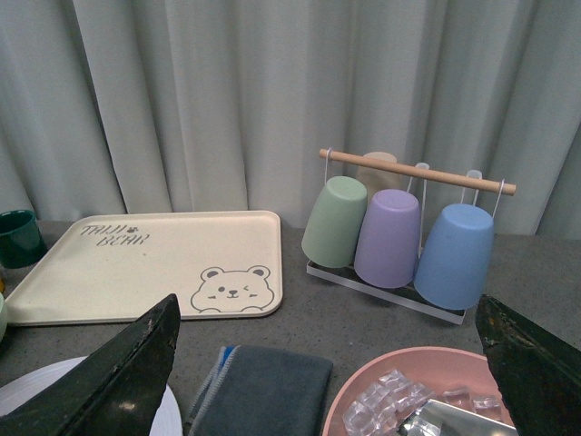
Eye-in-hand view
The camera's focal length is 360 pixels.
Q: State whether the cup rack at 418,172 appears left or right of the gripper. Return JSON.
A: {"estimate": "right"}
Q: how far do I still have to push forward to be even with the cup rack at 418,172
(in m) Return JSON.
A: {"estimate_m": 0.364}
